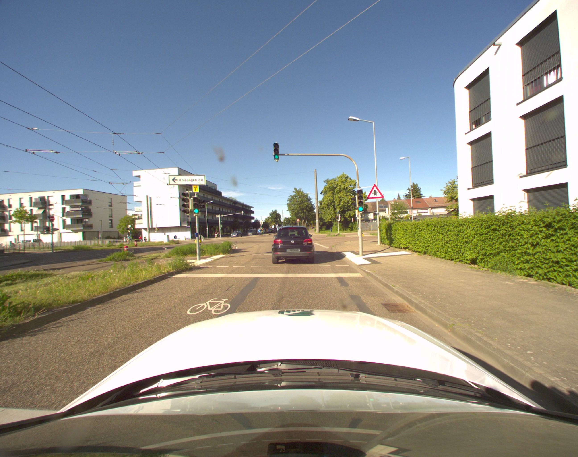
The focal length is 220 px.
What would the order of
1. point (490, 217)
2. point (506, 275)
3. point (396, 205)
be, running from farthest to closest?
point (396, 205) > point (490, 217) > point (506, 275)

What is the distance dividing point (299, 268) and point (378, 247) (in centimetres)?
719

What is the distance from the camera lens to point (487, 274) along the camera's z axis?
5.60m

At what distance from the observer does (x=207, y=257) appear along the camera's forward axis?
12.3 metres

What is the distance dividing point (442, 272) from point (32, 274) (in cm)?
1432

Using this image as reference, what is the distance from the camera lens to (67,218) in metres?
52.0

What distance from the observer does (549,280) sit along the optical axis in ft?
15.4

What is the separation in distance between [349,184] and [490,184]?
31.0m

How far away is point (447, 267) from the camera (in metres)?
6.78

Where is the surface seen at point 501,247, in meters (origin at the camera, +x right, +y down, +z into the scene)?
(5.43, 0.53, 5.64)

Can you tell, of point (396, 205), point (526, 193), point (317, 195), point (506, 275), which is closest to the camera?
point (506, 275)

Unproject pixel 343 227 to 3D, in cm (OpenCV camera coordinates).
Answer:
(1040, 15, 4494)

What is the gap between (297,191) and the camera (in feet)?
196

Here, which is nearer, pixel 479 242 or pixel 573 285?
pixel 573 285

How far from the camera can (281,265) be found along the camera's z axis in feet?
29.1

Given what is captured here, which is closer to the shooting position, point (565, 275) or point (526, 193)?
point (565, 275)

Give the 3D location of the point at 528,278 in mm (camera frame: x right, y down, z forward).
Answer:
(5463, 1174, 5019)

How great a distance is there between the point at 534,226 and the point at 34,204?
3226 inches

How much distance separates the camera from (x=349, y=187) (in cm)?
4040

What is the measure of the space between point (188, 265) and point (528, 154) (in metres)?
13.8

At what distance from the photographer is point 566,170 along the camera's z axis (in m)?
7.09

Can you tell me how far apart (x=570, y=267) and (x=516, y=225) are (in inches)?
51.4

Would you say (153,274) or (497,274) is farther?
(153,274)
